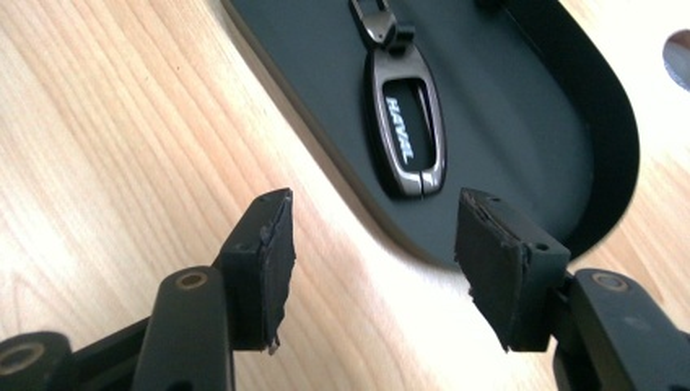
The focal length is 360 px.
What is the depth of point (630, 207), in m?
0.212
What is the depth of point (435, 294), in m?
0.193
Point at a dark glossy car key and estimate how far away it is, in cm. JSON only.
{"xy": [404, 106], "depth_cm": 20.1}
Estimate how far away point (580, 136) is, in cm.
21.7
